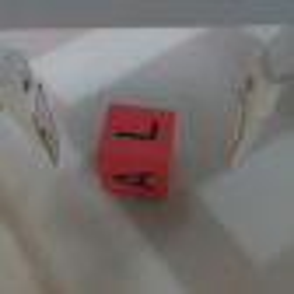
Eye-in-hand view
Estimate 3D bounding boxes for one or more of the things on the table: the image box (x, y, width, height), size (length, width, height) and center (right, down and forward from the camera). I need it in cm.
1. red cube: [98, 105, 77, 95]; [3.5, 3.5, 3.7]; [-0.5, 0.3, 19.1] cm

